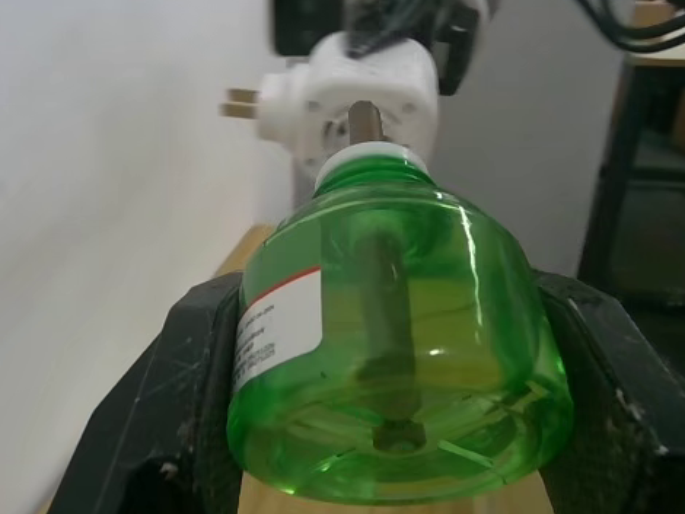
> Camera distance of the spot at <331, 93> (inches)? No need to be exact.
8 inches
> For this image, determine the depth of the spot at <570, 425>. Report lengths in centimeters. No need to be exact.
7 centimeters
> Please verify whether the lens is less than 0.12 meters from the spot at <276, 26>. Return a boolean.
False
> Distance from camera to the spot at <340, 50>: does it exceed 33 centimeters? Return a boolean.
False
